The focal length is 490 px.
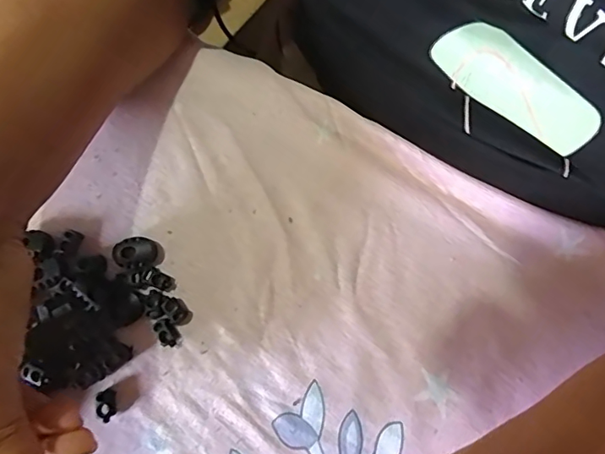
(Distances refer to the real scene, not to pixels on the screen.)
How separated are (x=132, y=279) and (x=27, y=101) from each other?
0.342 feet

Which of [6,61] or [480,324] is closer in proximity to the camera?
[6,61]

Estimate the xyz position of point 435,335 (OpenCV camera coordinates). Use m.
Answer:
(0.075, 0.061, 0.272)

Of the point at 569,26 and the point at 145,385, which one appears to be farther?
the point at 145,385

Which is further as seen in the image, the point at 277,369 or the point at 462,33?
the point at 277,369

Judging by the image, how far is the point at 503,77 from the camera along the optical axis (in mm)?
209

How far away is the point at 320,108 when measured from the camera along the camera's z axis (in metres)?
0.293

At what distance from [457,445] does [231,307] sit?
144 mm

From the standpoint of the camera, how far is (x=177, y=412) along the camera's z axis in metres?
0.272

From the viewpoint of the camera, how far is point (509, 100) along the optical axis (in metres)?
0.214

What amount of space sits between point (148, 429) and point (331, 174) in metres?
0.172

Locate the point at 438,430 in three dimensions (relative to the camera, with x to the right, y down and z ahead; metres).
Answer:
(0.074, 0.109, 0.262)

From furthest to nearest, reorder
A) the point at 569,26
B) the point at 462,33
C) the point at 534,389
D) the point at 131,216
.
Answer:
the point at 131,216
the point at 534,389
the point at 462,33
the point at 569,26

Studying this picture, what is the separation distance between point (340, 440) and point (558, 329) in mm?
137

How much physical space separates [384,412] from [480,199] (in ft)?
0.430

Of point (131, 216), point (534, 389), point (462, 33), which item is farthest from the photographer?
point (131, 216)

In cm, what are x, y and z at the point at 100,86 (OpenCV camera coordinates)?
(-10.4, -7.3, 25.9)

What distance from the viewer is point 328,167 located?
0.290m

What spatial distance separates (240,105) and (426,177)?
0.397 feet

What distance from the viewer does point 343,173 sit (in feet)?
0.948

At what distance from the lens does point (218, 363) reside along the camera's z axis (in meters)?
0.275

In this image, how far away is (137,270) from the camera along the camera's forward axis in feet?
0.916

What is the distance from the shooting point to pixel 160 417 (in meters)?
0.272
